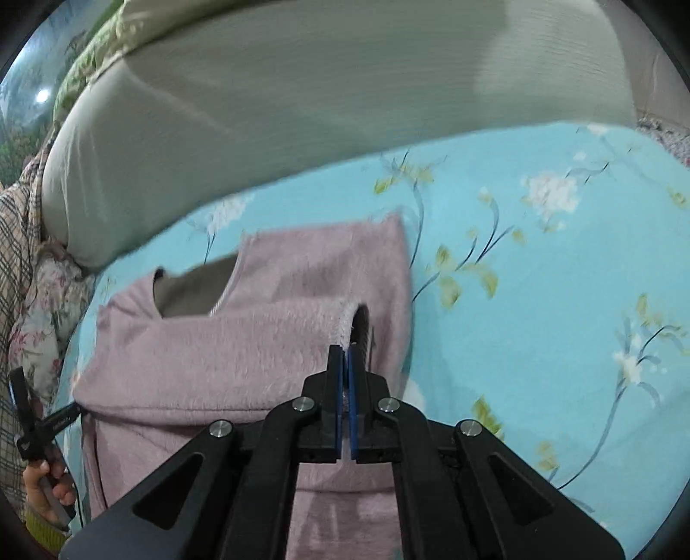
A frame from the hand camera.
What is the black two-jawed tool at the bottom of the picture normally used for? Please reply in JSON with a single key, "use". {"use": "gripping and picking up objects"}
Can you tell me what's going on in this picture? A black gripper is positioned over a partly folded pinkish-mauve garment lying on light blue floral fabric, while a hand at the left holds another black device.
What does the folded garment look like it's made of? Soft, fuzzy fabric, like fleece
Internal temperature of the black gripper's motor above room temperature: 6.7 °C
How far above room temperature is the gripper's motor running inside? The gripper's motor is running 6.7 °C above room temperature.
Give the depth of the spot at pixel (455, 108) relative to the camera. 25.5 centimetres
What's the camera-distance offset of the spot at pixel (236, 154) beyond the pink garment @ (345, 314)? 16.4 centimetres
